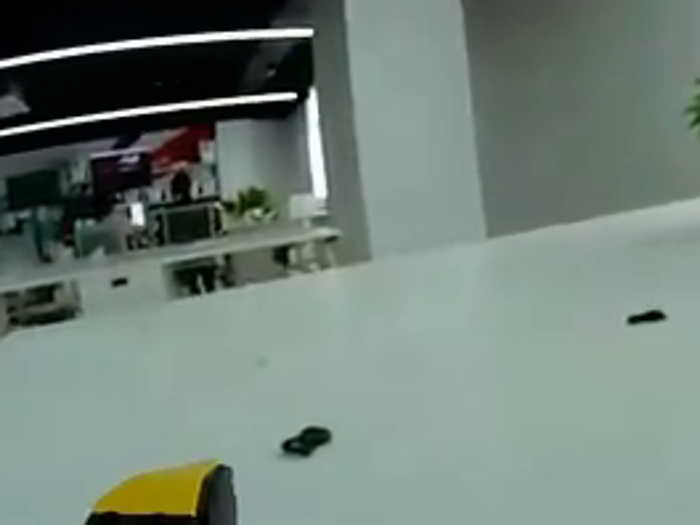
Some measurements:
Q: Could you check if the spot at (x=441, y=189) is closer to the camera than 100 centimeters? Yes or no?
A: no
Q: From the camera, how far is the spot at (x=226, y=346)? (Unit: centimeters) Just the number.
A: 57.6
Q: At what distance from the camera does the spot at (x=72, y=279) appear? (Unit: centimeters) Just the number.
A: 205.9
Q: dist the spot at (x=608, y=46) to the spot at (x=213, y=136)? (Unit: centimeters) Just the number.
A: 367.6
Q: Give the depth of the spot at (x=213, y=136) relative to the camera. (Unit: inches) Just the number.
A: 202.3
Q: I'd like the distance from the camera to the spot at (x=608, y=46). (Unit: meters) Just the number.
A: 2.624
